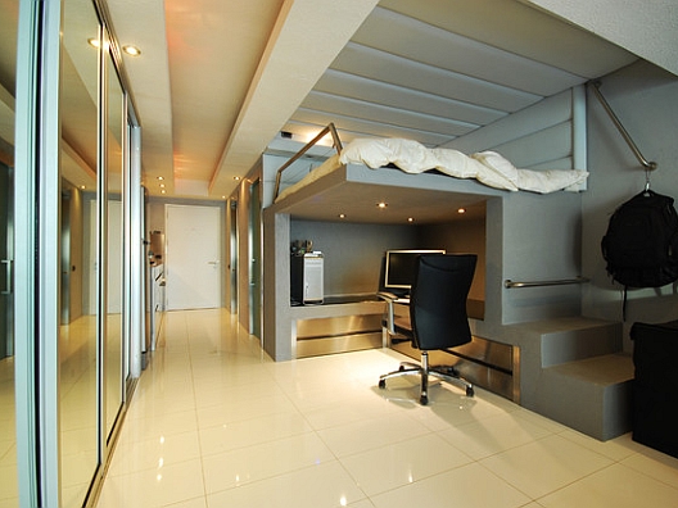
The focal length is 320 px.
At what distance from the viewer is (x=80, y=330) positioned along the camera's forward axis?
5.44 ft

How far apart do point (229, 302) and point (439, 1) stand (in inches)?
256

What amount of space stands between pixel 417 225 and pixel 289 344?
2778 millimetres

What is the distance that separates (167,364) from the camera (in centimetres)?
358

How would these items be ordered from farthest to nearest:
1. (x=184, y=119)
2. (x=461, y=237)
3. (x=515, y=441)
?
(x=461, y=237) → (x=184, y=119) → (x=515, y=441)

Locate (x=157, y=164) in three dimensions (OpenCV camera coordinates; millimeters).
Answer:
(-2508, -1231, 4480)

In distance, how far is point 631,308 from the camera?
2725 millimetres

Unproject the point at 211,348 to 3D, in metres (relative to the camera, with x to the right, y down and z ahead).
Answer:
(-1.67, 1.24, 4.25)

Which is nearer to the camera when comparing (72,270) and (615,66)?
(72,270)

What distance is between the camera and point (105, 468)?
1.77 metres

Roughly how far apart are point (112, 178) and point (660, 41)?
354 centimetres

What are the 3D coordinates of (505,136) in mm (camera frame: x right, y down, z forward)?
(1940, -1369, 3763)

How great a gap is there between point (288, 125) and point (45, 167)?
9.88ft

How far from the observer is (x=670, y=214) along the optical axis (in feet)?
7.71

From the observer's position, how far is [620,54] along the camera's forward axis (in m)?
2.59

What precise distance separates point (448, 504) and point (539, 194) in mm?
2544

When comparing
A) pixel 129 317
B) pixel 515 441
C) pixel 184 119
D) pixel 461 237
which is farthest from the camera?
pixel 461 237

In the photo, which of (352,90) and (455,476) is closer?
(455,476)

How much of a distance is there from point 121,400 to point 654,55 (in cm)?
443

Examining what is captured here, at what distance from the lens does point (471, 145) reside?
4208 millimetres

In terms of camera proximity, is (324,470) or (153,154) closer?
(324,470)

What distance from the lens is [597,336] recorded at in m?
2.67

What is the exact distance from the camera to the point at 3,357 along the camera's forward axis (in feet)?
3.56
